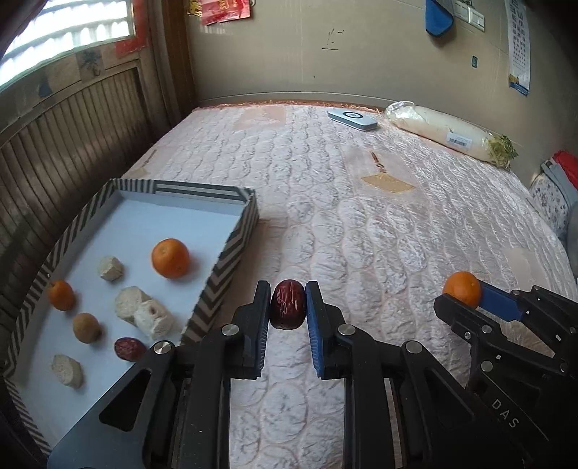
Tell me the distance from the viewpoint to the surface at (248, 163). 0.292 m
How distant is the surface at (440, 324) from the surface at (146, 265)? 0.267 m
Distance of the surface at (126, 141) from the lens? 0.418 m
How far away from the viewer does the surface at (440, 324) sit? 0.139 m
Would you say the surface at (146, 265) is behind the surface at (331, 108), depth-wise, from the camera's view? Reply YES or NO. NO
